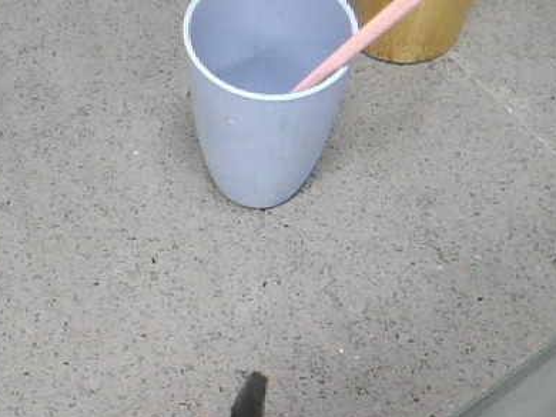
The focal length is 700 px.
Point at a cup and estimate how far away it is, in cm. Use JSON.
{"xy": [251, 49], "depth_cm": 35.9}
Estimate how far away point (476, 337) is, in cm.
36.5
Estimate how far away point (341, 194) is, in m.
0.40
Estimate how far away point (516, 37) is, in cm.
45.5
